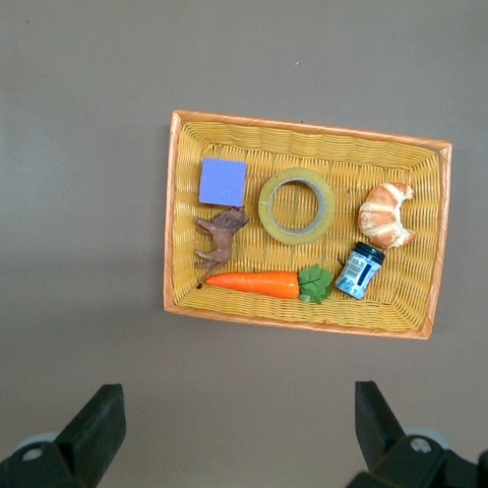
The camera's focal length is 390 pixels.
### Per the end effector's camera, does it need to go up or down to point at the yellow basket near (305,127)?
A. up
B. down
A.

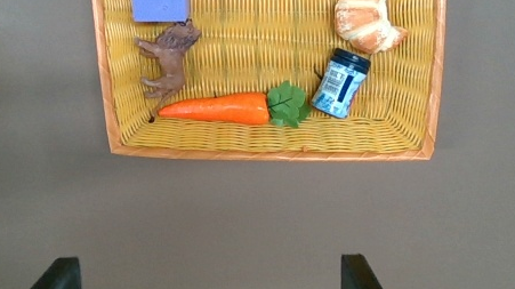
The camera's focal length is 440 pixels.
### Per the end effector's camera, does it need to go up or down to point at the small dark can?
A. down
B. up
B.

